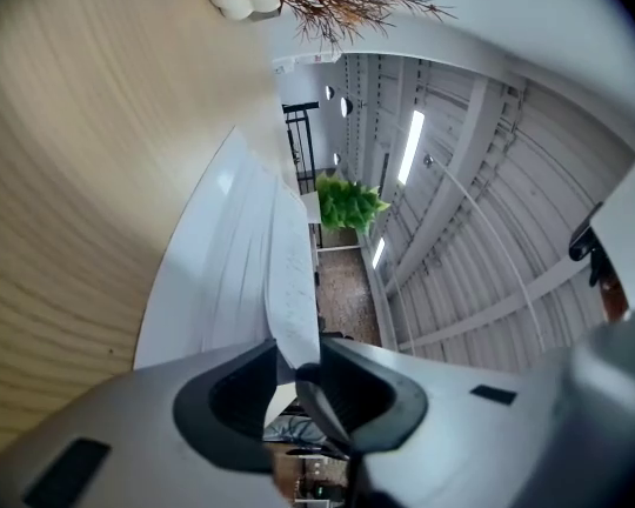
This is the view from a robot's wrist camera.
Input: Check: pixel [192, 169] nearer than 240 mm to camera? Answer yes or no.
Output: yes
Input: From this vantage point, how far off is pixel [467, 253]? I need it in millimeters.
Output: Around 2213 mm.
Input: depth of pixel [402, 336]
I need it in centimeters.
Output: About 395.9 cm from the camera.
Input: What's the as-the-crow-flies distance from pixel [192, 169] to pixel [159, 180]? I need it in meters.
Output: Best guess: 0.035 m.
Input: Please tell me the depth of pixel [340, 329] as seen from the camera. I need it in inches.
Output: It's about 171.0 in away.
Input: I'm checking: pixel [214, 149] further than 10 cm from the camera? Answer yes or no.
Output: yes
